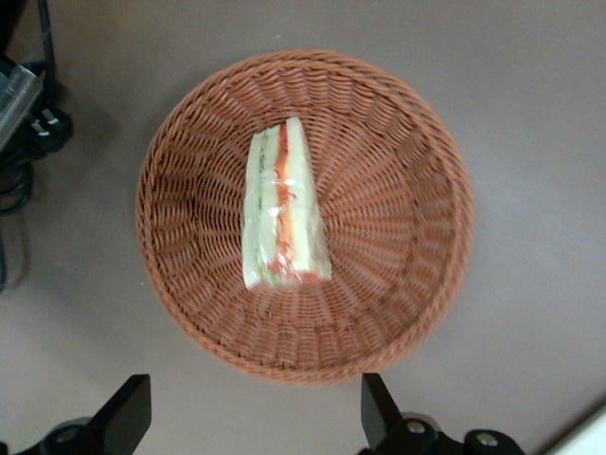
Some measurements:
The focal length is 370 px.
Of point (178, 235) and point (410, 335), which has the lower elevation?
point (178, 235)

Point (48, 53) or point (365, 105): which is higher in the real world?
point (365, 105)

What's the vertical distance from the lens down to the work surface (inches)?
14

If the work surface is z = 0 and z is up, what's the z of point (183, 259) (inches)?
1

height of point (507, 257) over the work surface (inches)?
0

